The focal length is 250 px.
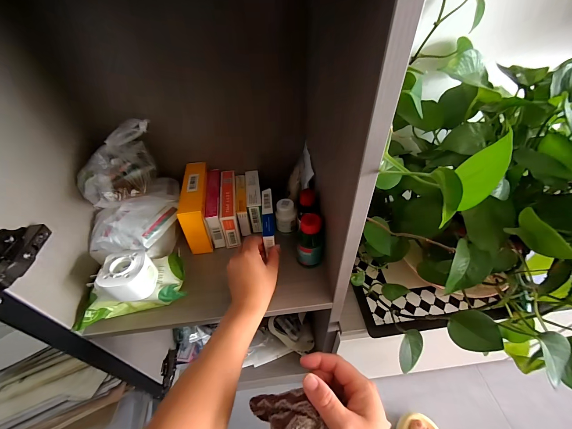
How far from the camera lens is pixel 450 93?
380 millimetres

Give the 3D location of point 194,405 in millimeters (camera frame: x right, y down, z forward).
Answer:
(-92, 191, 252)

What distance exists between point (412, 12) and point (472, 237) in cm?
23.9

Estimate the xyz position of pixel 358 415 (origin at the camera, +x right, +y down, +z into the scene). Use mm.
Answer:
(66, 183, 229)

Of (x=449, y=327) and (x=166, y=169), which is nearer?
(x=449, y=327)

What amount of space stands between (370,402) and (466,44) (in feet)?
1.667

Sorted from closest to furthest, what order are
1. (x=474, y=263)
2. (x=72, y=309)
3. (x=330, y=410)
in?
(x=330, y=410) → (x=474, y=263) → (x=72, y=309)

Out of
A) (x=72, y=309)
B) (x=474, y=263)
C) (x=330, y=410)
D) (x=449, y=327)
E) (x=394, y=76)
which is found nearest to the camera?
(x=394, y=76)

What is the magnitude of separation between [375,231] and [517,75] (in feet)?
0.962

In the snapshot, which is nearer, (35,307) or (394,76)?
(394,76)

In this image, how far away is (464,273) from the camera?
269 mm

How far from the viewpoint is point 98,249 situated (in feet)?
1.281

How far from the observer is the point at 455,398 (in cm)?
66.5

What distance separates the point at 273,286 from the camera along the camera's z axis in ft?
1.183

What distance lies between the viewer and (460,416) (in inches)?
25.34

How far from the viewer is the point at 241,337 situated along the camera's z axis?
1.009ft

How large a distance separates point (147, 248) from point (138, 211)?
0.196 ft

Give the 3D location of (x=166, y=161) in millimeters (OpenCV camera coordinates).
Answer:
(-229, -102, 484)

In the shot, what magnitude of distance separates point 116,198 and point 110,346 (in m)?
0.264

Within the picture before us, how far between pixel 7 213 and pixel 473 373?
3.310ft

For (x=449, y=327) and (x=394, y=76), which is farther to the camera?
(x=449, y=327)

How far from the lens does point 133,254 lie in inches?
13.57

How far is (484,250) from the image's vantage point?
273mm
